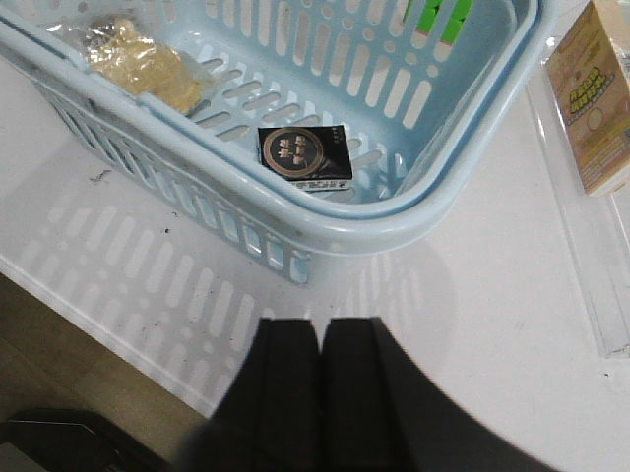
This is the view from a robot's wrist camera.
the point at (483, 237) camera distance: 416 millimeters
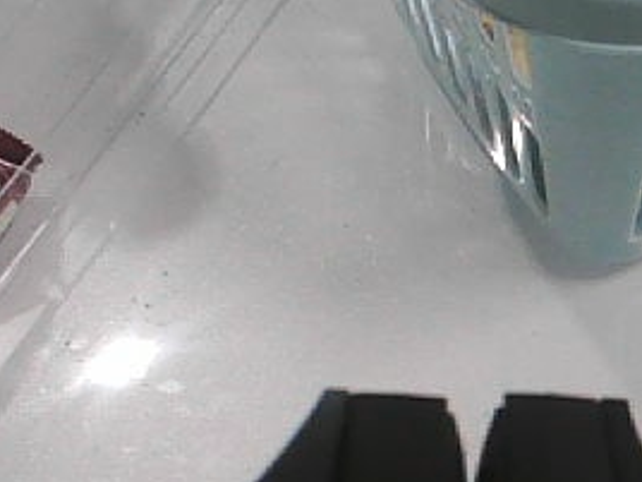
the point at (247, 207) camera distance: 457 millimeters
